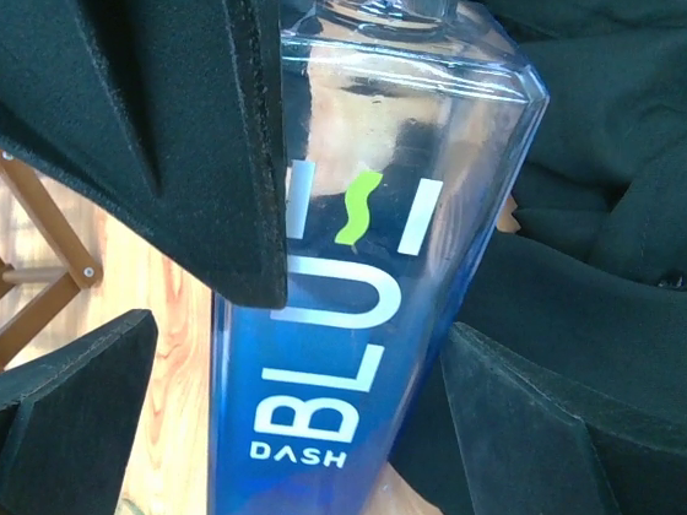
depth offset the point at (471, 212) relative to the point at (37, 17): 3.6 cm
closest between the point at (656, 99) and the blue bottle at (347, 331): the blue bottle at (347, 331)
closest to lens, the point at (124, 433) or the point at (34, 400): the point at (34, 400)
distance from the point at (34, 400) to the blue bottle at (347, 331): 6.8 cm
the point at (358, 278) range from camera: 11.7 cm
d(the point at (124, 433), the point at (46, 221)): 30.8 cm
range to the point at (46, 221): 37.2 cm
